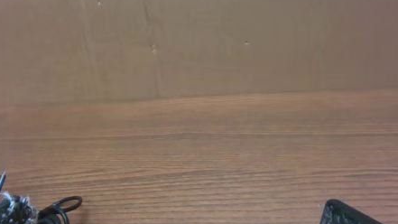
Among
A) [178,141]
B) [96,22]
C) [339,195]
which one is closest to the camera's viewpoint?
[339,195]

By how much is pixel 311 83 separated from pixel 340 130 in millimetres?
161

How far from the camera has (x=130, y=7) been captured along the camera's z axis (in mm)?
575

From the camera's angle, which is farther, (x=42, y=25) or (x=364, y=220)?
(x=42, y=25)

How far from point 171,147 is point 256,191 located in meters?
0.16

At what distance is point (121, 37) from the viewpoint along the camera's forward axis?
0.60 metres

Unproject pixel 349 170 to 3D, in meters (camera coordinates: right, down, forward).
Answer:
(0.190, 0.073, 0.384)

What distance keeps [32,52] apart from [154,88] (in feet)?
0.96

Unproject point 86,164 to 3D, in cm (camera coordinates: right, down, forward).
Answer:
(-17.7, 8.3, 45.0)

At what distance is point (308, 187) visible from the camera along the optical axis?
1.193ft

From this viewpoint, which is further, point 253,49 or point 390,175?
point 253,49

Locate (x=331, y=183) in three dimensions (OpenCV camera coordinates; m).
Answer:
(0.159, 0.086, 0.365)

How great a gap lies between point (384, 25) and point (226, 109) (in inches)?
12.56

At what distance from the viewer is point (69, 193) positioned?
0.39 m

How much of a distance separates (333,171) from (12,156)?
508 mm

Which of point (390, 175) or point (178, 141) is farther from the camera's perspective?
point (178, 141)

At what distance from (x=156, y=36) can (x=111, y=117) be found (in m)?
0.19

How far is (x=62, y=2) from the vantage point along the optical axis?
22.95 inches

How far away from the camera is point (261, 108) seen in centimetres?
55.9

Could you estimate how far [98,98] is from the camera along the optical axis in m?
0.67

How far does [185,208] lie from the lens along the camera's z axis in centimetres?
35.0

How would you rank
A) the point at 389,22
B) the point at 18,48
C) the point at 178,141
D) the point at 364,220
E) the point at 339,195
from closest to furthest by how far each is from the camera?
the point at 364,220 < the point at 339,195 < the point at 178,141 < the point at 389,22 < the point at 18,48

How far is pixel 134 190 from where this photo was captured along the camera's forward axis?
1.272 ft
